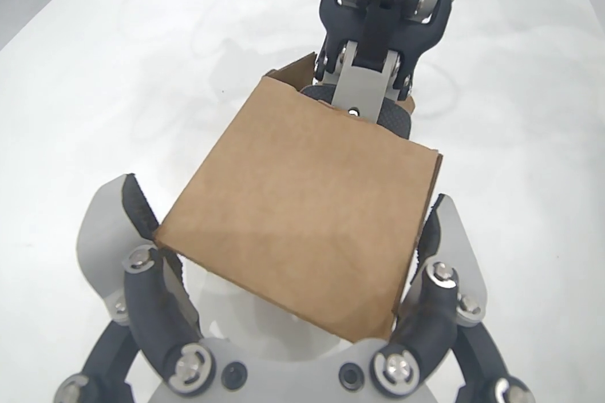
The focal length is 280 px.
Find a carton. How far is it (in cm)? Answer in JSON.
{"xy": [302, 219], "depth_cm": 9.2}
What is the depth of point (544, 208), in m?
0.20
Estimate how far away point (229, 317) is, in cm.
15.0
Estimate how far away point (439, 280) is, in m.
0.08
